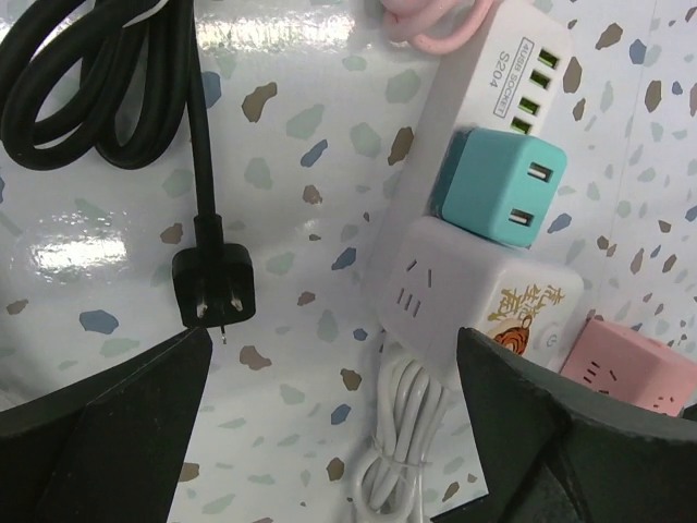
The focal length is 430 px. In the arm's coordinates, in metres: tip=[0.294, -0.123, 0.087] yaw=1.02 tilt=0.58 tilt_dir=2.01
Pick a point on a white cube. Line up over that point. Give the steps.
White cube: at (457, 295)
Spot straight below the gripper: (286, 261)
Error right in the image ≈ 0.048 m
Error up in the image ≈ 0.010 m (measured in the arm's xy plane; from this camera angle, the point appears below the landing spot)
Image right, in the arm's axes = (cos(yaw), sin(yaw)) = (cos(1.02), sin(1.02)) = (0.523, 0.852)
Image up, in the arm's axes = (-sin(yaw), cos(yaw)) = (-0.852, 0.523)
Move = error right × image right + error up × image up = 0.048 × (0.523, 0.852) + 0.010 × (-0.852, 0.523) = (0.017, 0.046) m
Target = tip + move = (0.294, -0.123) + (0.017, 0.046) = (0.311, -0.077) m
Distance to move = √(0.017² + 0.046²) = 0.049 m
Lined up to begin with (within 0.02 m)? 0.049 ≥ 0.02, so no
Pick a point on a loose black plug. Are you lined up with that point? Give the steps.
Loose black plug: at (216, 300)
Spot straight below the gripper: (286, 261)
Error right in the image ≈ -0.036 m
Error up in the image ≈ -0.006 m
Image right, in the arm's axes = (cos(yaw), sin(yaw)) = (cos(1.02), sin(1.02)) = (0.523, 0.852)
Image up, in the arm's axes = (-sin(yaw), cos(yaw)) = (-0.852, 0.523)
Move = error right × image right + error up × image up = -0.036 × (0.523, 0.852) + (-0.006) × (-0.852, 0.523) = (-0.014, -0.034) m
Target = tip + move = (0.294, -0.123) + (-0.014, -0.034) = (0.280, -0.157) m
Distance to move = √((-0.014)² + (-0.034)²) = 0.037 m
Lined up (within 0.02 m)? 0.037 ≥ 0.02, so no
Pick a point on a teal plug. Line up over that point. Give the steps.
Teal plug: at (501, 195)
Spot straight below the gripper: (286, 261)
Error right in the image ≈ 0.067 m
Error up in the image ≈ 0.045 m
Image right, in the arm's axes = (cos(yaw), sin(yaw)) = (cos(1.02), sin(1.02)) = (0.523, 0.852)
Image up, in the arm's axes = (-sin(yaw), cos(yaw)) = (-0.852, 0.523)
Move = error right × image right + error up × image up = 0.067 × (0.523, 0.852) + 0.045 × (-0.852, 0.523) = (-0.003, 0.081) m
Target = tip + move = (0.294, -0.123) + (-0.003, 0.081) = (0.291, -0.042) m
Distance to move = √((-0.003)² + 0.081²) = 0.081 m
Lined up to begin with (within 0.02 m)? 0.081 ≥ 0.02, so no
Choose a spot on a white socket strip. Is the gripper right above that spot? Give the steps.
White socket strip: at (478, 82)
Spot straight below the gripper: (286, 261)
Error right in the image ≈ 0.083 m
Error up in the image ≈ 0.085 m
Image right, in the arm's axes = (cos(yaw), sin(yaw)) = (cos(1.02), sin(1.02)) = (0.523, 0.852)
Image up, in the arm's axes = (-sin(yaw), cos(yaw)) = (-0.852, 0.523)
Move = error right × image right + error up × image up = 0.083 × (0.523, 0.852) + 0.085 × (-0.852, 0.523) = (-0.029, 0.115) m
Target = tip + move = (0.294, -0.123) + (-0.029, 0.115) = (0.265, -0.008) m
Distance to move = √((-0.029)² + 0.115²) = 0.119 m
Lined up (within 0.02 m)? 0.119 ≥ 0.02, so no
